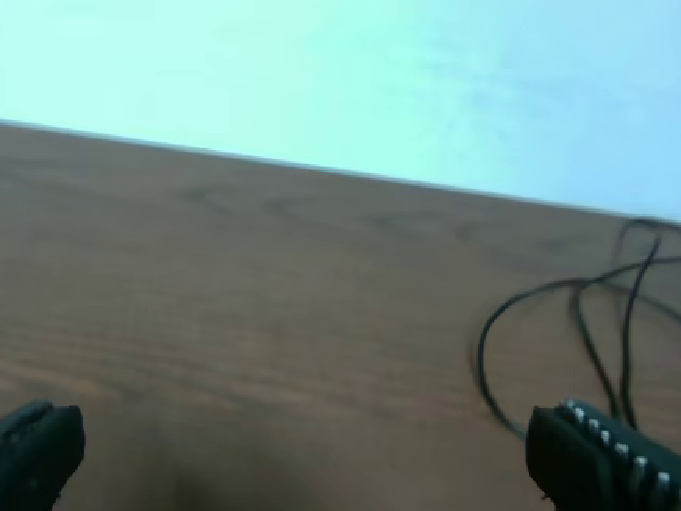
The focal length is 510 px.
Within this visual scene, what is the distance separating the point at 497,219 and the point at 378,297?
0.233 metres

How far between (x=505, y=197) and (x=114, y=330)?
0.493 m

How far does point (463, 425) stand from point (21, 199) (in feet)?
1.364

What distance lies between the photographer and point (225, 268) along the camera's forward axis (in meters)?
0.427

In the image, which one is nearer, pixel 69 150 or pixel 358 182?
pixel 69 150

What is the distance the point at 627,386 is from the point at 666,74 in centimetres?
37.8

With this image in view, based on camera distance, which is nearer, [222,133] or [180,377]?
[180,377]

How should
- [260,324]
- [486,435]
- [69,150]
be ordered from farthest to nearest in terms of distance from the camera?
[69,150] → [260,324] → [486,435]

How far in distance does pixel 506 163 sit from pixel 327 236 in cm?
27.2

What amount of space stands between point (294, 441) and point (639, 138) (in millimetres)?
566

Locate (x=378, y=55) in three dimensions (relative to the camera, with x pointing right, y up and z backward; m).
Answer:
(0.040, 0.211, -0.537)

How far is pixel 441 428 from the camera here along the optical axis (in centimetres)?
34.6

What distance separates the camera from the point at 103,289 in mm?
374

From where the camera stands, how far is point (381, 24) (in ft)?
1.703

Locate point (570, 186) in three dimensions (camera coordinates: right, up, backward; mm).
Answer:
(293, 88, -665)

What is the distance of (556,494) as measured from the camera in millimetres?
89

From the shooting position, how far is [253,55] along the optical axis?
0.521 meters

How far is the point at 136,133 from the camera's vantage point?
555 millimetres

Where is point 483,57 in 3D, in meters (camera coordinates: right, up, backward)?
(0.152, 0.213, -0.552)

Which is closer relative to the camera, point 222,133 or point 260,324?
point 260,324

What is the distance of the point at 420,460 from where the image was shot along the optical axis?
323 millimetres

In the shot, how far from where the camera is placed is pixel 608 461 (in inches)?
2.99

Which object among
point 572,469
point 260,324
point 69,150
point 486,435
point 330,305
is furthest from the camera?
point 69,150
